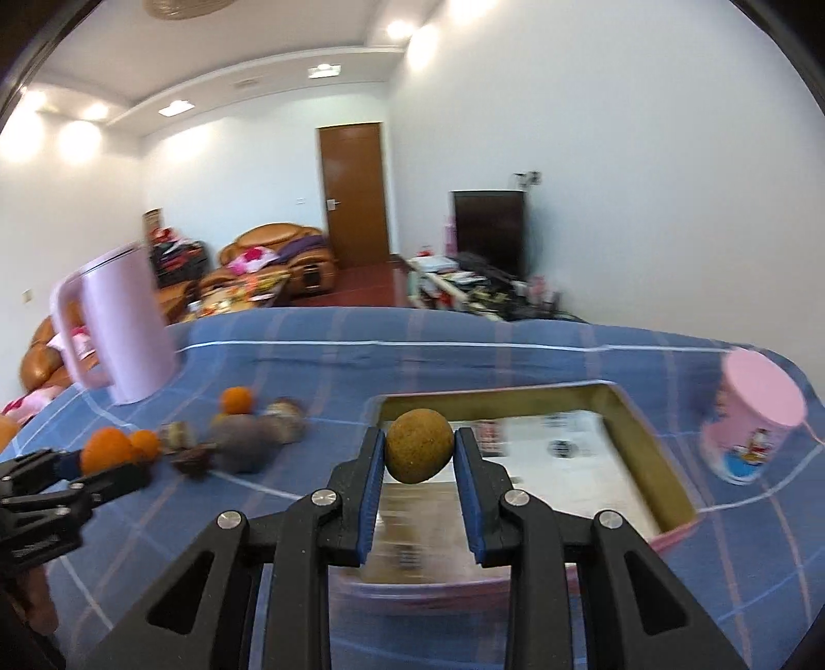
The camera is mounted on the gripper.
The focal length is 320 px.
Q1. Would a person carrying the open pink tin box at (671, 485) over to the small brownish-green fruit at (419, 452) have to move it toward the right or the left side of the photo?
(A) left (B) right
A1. A

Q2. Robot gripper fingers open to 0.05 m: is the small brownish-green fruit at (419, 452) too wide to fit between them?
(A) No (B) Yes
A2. A

